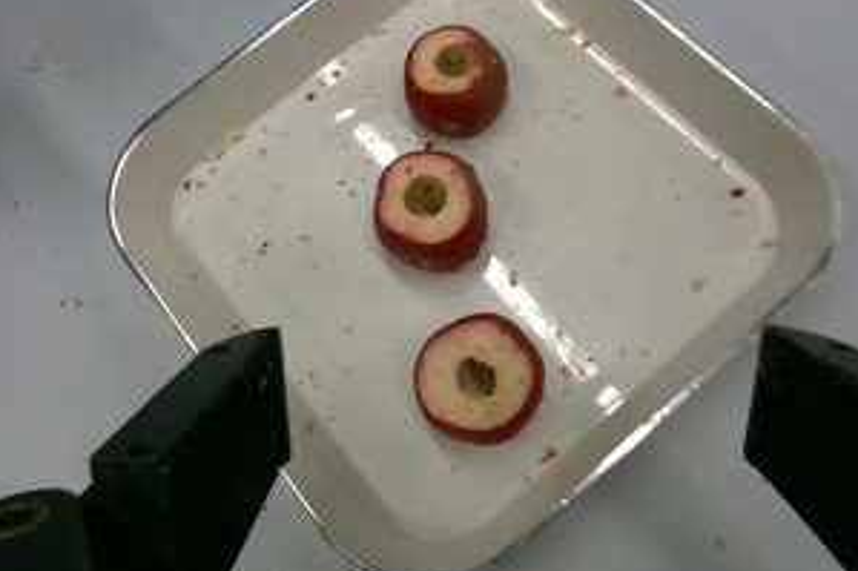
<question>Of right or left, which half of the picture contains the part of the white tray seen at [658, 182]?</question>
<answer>right</answer>
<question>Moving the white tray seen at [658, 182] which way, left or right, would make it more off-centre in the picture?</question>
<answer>right</answer>
